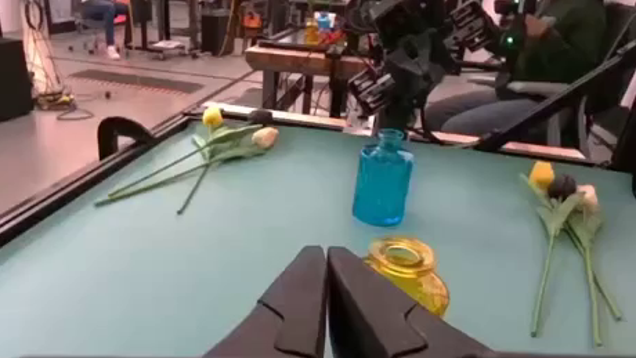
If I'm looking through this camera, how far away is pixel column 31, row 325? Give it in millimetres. 342 mm
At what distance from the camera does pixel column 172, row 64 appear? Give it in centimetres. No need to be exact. 516 cm
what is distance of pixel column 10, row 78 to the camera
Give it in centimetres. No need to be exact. 308 cm
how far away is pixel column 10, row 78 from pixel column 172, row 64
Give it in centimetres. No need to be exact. 222 cm
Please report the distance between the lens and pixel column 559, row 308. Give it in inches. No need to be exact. 17 in
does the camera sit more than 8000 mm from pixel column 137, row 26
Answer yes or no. No
